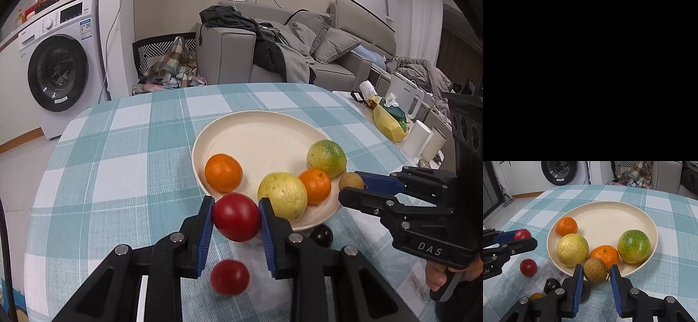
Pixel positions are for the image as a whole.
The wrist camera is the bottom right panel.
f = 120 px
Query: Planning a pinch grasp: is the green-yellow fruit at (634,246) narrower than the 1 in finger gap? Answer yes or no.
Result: No
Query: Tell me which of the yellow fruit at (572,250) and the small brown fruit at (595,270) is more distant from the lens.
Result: The yellow fruit
